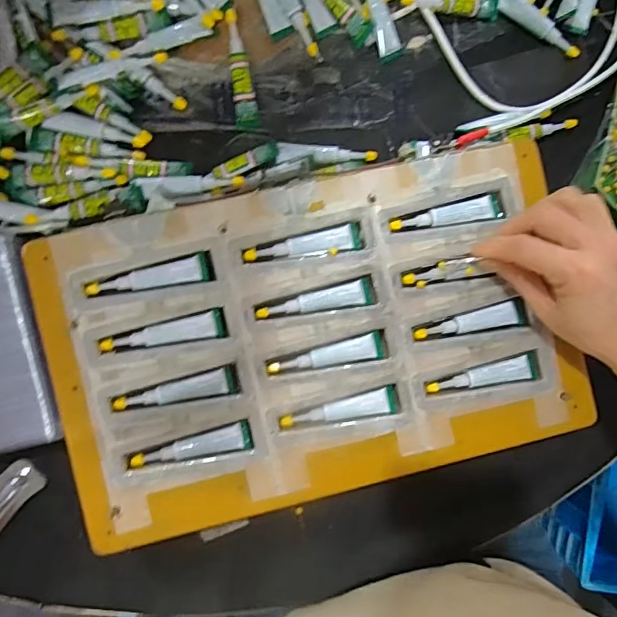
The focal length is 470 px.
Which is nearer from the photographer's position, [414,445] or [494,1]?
[414,445]

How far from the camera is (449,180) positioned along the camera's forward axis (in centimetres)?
35.4

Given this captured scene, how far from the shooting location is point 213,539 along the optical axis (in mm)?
374

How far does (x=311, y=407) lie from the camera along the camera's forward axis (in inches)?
13.58

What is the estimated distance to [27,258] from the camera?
0.33m

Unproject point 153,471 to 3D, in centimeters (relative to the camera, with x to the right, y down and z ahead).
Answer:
(-11.1, 11.6, 33.5)

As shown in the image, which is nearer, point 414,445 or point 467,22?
point 414,445

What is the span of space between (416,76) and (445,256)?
0.527 feet

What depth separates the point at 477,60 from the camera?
39.6cm

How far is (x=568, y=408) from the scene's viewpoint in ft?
1.18

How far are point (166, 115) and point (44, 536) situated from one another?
0.35 meters

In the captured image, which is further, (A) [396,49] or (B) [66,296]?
(A) [396,49]

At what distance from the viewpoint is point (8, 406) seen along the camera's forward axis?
34.5 cm

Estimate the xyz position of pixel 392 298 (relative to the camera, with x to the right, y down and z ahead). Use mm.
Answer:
(63, -7, 349)

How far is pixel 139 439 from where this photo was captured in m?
0.33

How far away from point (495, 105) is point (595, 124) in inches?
3.38

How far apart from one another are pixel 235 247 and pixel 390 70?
0.667ft

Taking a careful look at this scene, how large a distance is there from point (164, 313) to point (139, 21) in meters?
0.23

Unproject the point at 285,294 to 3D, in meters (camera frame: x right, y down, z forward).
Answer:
(-0.017, -0.010, 0.345)

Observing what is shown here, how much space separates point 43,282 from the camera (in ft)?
1.09

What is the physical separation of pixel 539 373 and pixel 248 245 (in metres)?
0.24
